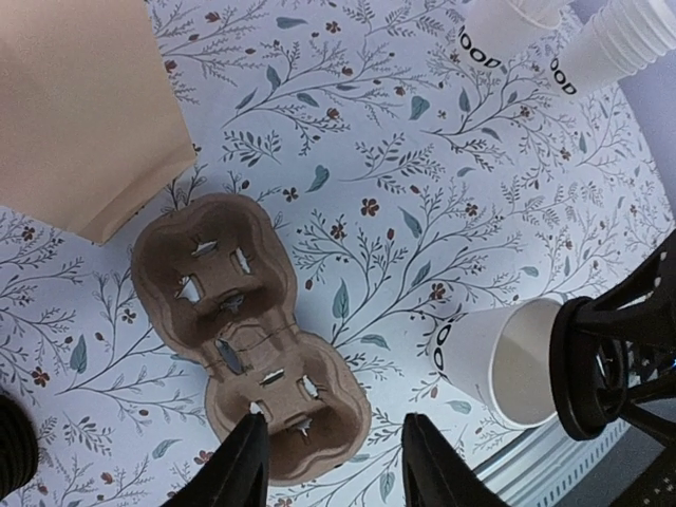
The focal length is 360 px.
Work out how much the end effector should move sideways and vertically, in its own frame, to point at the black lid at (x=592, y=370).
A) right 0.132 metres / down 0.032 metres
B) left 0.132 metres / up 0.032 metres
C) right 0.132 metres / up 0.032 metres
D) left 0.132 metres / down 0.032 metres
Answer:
A
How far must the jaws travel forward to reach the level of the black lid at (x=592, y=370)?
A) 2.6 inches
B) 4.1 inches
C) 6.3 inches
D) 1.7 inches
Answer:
D
